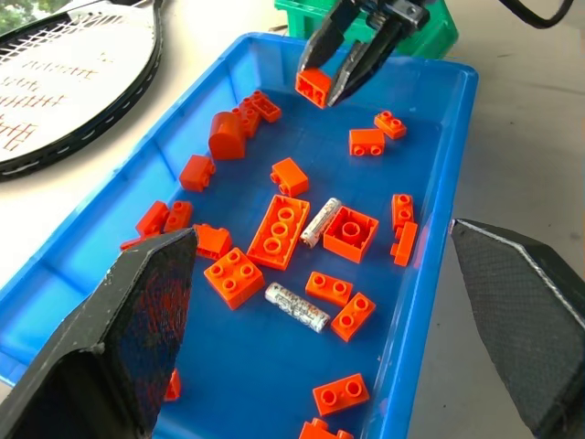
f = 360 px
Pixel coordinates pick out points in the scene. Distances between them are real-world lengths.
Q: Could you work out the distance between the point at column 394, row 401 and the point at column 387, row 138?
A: About 24.0 centimetres.
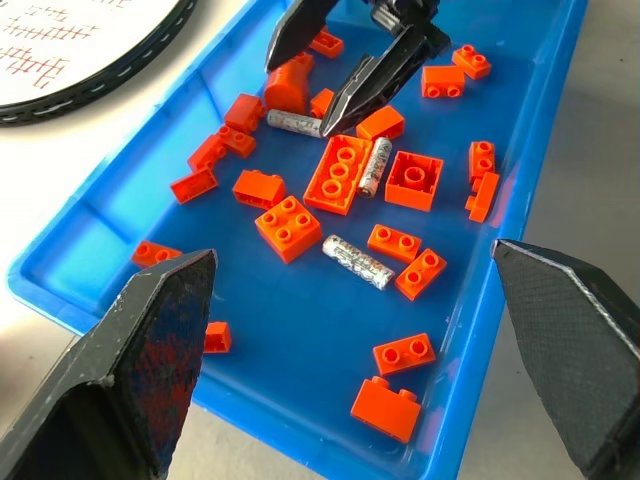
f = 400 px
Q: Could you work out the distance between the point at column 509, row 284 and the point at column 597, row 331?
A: About 3.1 centimetres.
